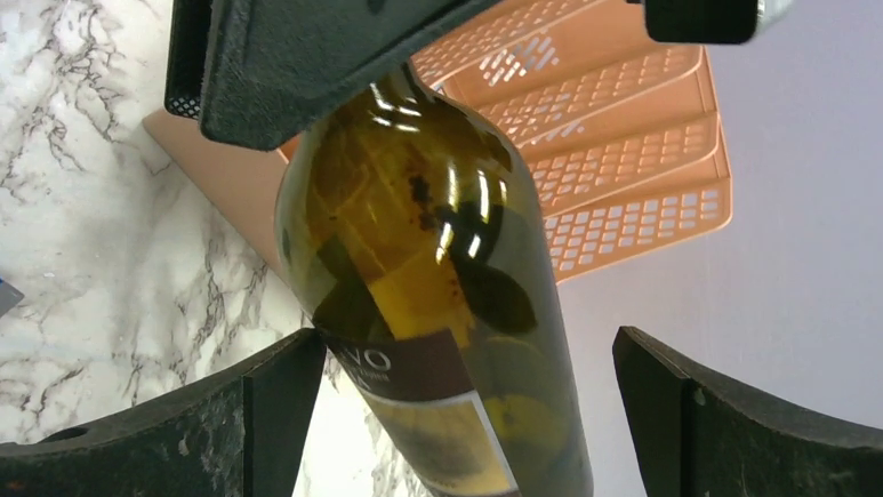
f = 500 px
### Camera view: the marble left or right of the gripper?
Left.

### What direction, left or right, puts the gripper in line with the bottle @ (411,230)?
Left.

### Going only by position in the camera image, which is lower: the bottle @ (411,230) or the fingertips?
The fingertips.

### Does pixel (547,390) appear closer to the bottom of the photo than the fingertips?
Yes.

